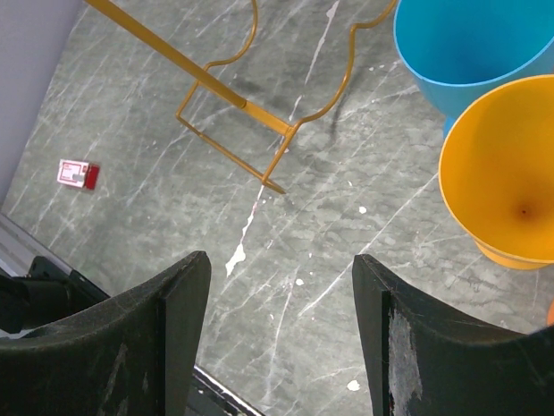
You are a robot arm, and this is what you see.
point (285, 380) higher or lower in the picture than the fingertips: lower
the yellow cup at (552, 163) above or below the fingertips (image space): above
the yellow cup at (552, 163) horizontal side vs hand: right
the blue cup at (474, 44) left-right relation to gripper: right
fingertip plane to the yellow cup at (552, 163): 0.083 metres
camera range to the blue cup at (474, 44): 0.254 metres
